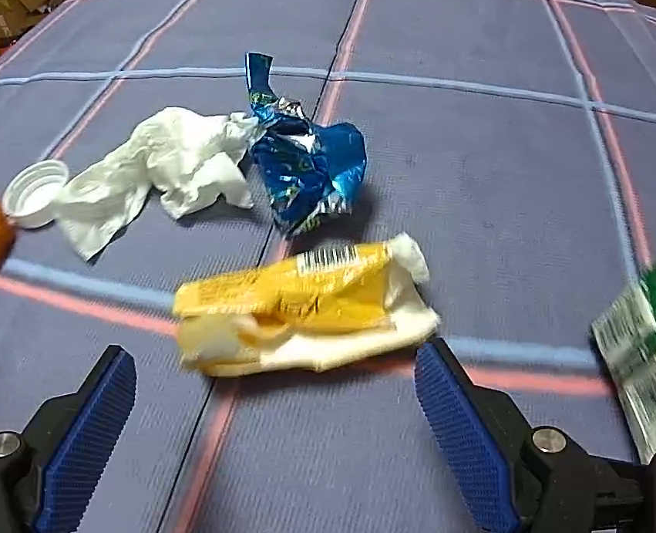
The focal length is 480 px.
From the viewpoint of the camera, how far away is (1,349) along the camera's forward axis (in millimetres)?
165

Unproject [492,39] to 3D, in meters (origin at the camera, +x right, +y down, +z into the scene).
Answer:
(0.115, -0.148, 0.279)

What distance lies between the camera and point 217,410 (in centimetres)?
15.2

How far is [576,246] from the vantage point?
0.183 metres

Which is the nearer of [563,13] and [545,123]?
[545,123]

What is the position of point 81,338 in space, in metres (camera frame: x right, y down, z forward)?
(-0.096, 0.030, 0.168)

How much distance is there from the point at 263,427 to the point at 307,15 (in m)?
0.282

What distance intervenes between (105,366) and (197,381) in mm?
61

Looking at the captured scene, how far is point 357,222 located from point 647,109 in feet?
0.685

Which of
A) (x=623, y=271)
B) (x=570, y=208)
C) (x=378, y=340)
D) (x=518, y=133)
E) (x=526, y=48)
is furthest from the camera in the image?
(x=526, y=48)

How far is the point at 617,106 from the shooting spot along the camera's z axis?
237mm

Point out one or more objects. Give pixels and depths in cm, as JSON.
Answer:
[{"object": "yellow wrapper", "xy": [303, 310], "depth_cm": 15.3}]

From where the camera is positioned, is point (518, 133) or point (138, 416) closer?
point (138, 416)

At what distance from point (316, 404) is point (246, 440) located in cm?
2.6

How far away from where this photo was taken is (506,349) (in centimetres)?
15.9

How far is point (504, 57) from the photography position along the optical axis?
0.873ft

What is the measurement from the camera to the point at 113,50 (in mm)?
305

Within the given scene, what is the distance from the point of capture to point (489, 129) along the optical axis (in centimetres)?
22.6
